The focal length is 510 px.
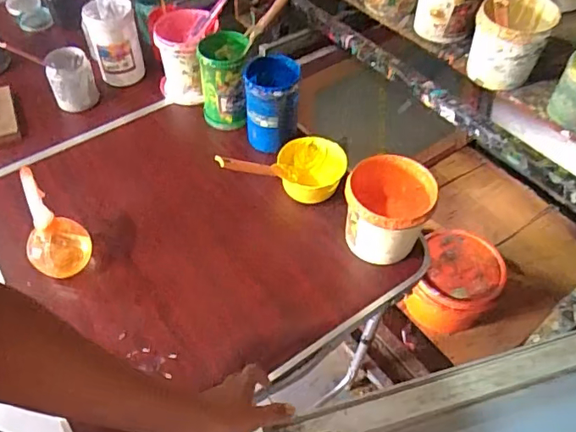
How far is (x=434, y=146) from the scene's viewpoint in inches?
63.14

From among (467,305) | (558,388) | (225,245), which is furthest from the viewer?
(467,305)

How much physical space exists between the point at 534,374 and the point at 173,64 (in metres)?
0.787

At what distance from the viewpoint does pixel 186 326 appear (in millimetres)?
708

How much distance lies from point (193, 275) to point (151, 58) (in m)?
0.529

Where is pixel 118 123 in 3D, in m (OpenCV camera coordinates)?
(-0.335, -0.183, 0.987)

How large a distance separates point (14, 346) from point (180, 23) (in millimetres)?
788

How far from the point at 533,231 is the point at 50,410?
1414 mm

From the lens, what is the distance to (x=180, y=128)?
39.30 inches

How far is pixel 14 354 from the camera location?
39.1cm

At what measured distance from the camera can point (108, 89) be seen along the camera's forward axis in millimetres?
1038

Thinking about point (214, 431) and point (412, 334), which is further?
point (412, 334)

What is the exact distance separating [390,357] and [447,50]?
742 millimetres

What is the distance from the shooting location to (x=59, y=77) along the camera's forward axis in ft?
3.038

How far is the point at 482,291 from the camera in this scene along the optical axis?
3.971ft

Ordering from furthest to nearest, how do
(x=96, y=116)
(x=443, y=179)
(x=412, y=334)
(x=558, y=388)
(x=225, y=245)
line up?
(x=443, y=179), (x=412, y=334), (x=96, y=116), (x=225, y=245), (x=558, y=388)

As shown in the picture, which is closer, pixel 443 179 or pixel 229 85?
pixel 229 85

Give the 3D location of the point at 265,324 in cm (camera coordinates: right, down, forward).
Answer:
(-3.2, 15.5, 72.7)

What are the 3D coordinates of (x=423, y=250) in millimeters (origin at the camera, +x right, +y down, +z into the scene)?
(209, 53, 801)

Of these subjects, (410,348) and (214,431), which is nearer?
(214,431)

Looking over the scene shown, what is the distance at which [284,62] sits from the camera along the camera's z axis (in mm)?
865

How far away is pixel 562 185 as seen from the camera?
32.56 inches

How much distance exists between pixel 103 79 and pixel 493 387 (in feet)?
2.949
